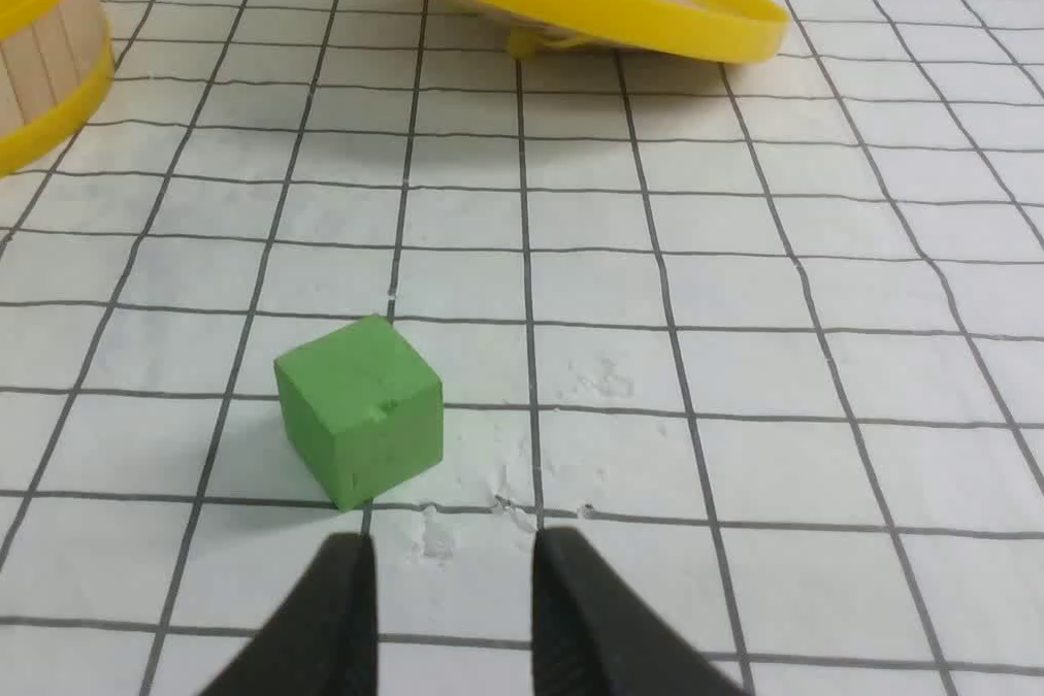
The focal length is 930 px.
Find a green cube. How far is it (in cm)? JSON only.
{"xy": [356, 380], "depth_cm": 24.7}
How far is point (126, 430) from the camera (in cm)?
28.2
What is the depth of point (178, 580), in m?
0.244
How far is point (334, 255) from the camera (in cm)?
34.2
